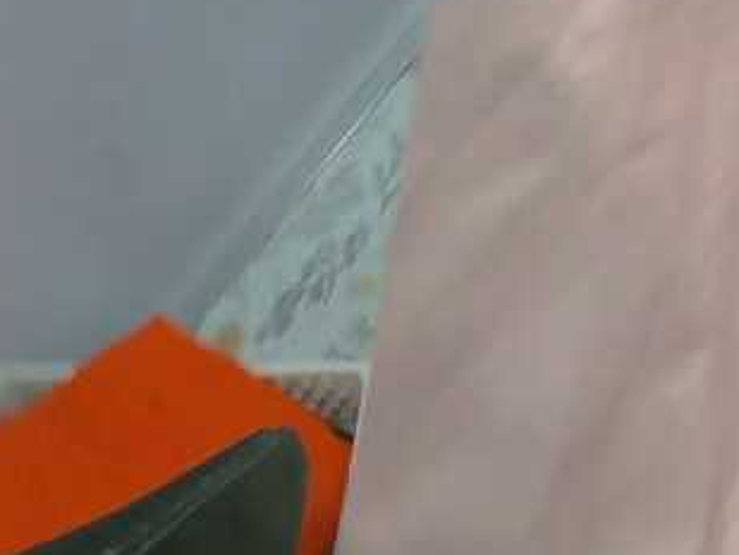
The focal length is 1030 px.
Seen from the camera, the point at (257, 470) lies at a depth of 5.3 inches.
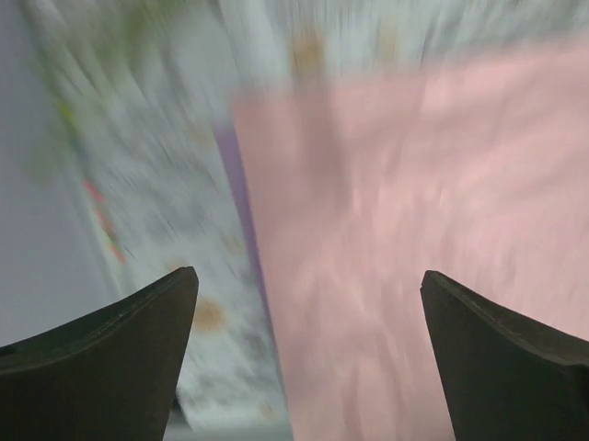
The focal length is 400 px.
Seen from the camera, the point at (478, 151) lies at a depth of 9.3 inches.
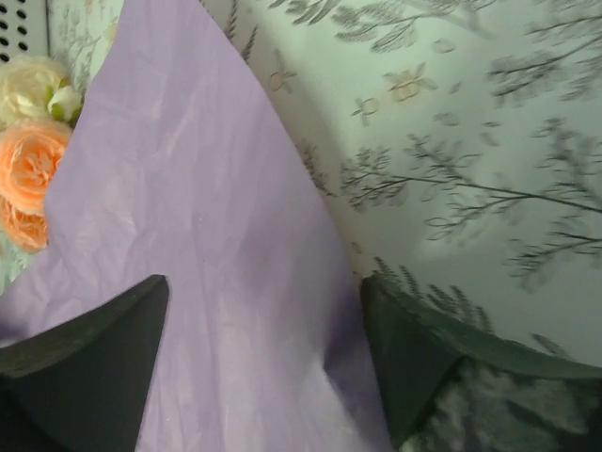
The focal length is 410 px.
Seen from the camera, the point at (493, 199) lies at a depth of 5.0 inches.
